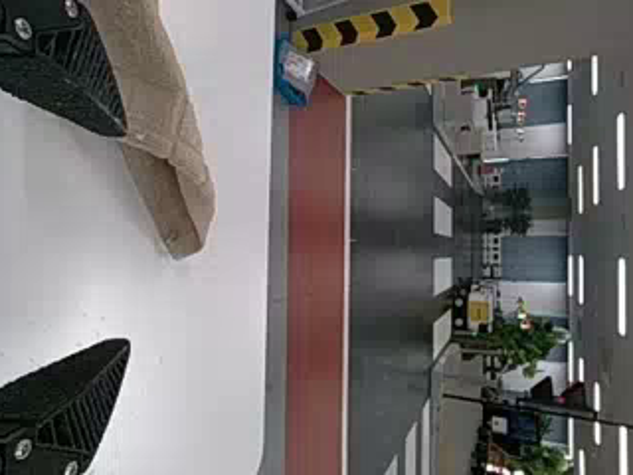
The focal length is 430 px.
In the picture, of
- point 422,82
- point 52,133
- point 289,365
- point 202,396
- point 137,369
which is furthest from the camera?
point 422,82

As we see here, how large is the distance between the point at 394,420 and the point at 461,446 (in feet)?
17.16

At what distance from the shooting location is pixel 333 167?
2.90 metres

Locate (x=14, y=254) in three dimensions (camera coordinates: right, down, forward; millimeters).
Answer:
(-173, 10, 236)

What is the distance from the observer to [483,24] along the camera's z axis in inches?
79.76

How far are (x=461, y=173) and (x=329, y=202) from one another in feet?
24.82

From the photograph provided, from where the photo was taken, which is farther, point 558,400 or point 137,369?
point 558,400

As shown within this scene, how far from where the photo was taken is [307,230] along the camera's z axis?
8.342 feet

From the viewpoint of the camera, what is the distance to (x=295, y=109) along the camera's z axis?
7.840 feet

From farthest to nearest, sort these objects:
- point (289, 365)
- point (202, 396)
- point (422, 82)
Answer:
point (422, 82), point (289, 365), point (202, 396)

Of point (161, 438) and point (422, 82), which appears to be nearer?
point (161, 438)

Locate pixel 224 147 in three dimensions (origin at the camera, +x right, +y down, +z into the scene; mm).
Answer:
(-90, -88, 413)

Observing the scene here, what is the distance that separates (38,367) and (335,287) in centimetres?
272.6

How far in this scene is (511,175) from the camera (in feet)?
43.46

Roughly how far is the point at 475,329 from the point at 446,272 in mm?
1609

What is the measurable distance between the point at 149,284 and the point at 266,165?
20.6 centimetres

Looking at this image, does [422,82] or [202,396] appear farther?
[422,82]

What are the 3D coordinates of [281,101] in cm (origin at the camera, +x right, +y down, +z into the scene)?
(-18.2, -70.4, 221.9)

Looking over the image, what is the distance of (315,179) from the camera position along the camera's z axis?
8.682 ft

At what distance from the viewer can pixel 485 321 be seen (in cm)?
808.6

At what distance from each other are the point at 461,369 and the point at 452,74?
704.2 cm

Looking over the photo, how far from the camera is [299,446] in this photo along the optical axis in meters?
2.41

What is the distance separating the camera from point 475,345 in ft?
26.46
